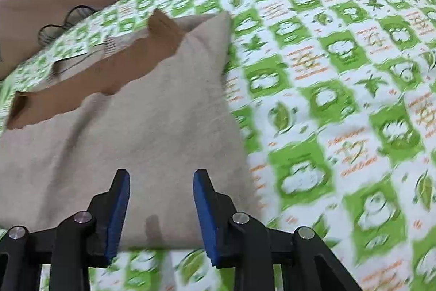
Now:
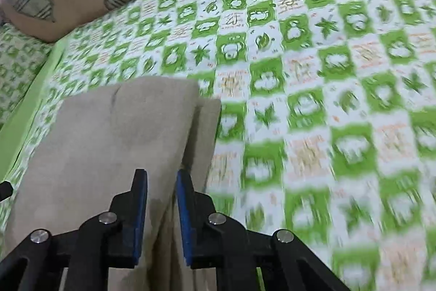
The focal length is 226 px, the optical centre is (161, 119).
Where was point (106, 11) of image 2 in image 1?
[40, 48]
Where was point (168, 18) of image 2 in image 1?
[81, 47]
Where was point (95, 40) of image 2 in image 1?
[33, 73]
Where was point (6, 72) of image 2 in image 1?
out of view
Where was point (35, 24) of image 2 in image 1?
out of view
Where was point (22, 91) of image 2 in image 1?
out of view
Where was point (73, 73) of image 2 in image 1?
hidden
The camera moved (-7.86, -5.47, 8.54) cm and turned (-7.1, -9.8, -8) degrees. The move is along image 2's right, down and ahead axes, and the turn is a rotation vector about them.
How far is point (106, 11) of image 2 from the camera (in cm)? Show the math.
Same point in image 1: (40, 48)
Lens distortion: too large to triangulate
Depth ≈ 48.8 cm
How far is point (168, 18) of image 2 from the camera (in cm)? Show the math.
Same point in image 1: (81, 47)
Lens distortion: too large to triangulate
Depth ≈ 35.3 cm
